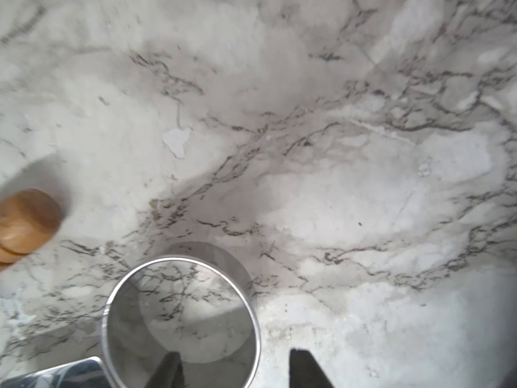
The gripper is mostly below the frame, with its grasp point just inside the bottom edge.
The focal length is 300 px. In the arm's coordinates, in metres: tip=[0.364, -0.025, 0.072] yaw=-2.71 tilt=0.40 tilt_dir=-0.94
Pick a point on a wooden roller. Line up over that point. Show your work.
Wooden roller: pixel (17, 226)
Going straight down, the gripper lands at: (241, 293)
Gap right in the picture ≈ -0.105 m
Gap up in the picture ≈ 0.035 m
Picture right, in the arm's axes = (cos(yaw), sin(yaw)) = (cos(-2.71), sin(-2.71)) = (-0.908, -0.418)
Picture up, in the arm's axes = (-sin(yaw), cos(yaw)) = (0.418, -0.908)
Move = gap right · picture right + gap up · picture up = -0.105 · (-0.908, -0.418) + 0.035 · (0.418, -0.908) = (0.110, 0.012) m
New position = tip + move = (0.364, -0.025) + (0.110, 0.012) = (0.474, -0.013) m
Distance to move = √(0.110² + 0.012²) = 0.111 m
Lined up to begin with (within 0.02 m)? 0.111 ≥ 0.02, so no
